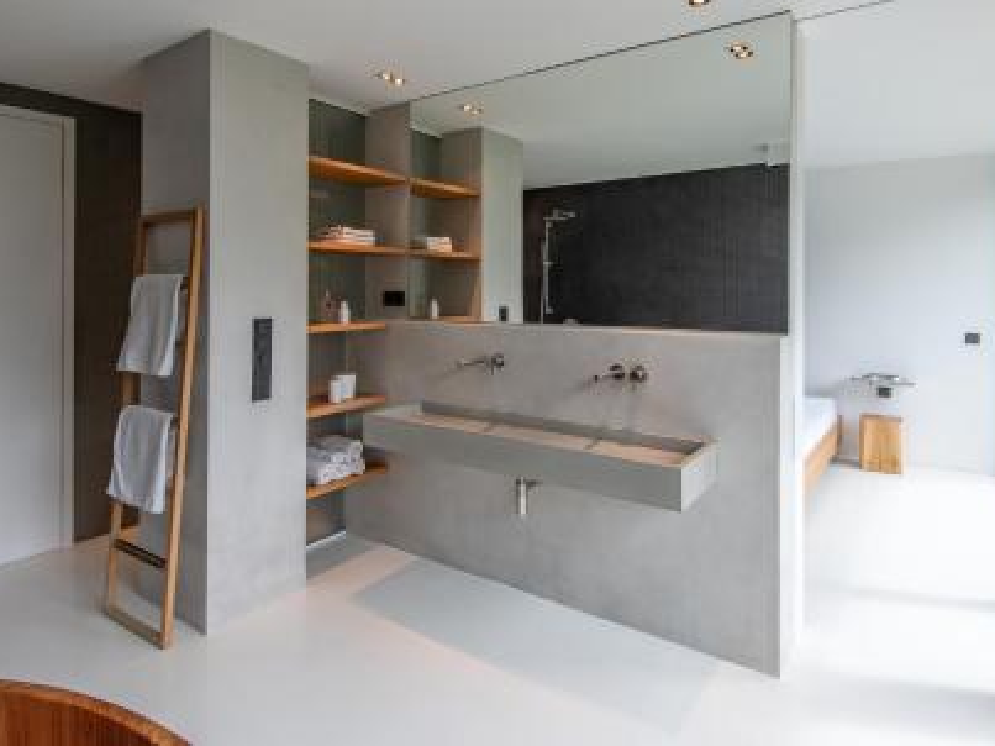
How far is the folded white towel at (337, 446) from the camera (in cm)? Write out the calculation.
Endpoints: (313, 440), (363, 447)
Actual size ≈ 27.0 cm
Size in pixels = √((363 - 313)² + (447 - 440)²) = 50 px
Focal length ≈ 620 px
Distance = focal length · actual size / size in pixels = 620 · 27.0 / 50 = 334.8 cm
